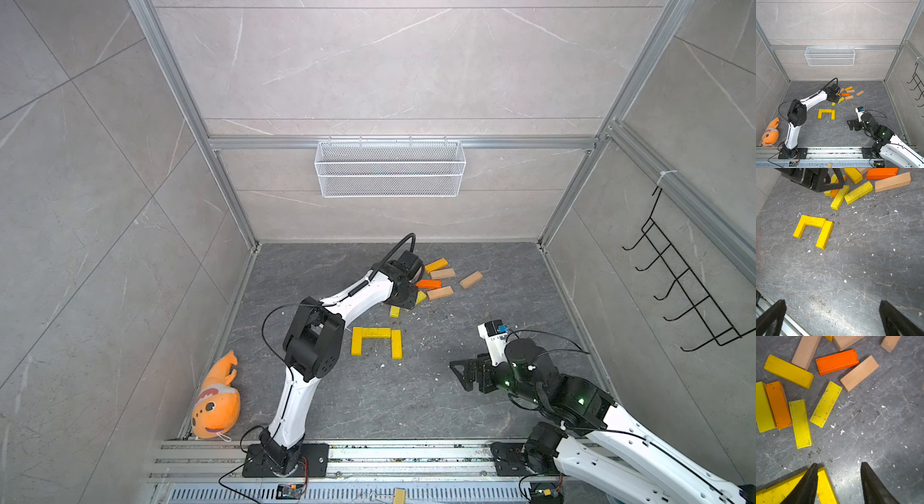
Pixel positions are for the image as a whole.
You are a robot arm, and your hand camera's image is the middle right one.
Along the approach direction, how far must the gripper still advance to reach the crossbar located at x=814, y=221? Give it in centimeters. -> About 29.7 centimeters.
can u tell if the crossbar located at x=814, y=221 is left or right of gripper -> Left.
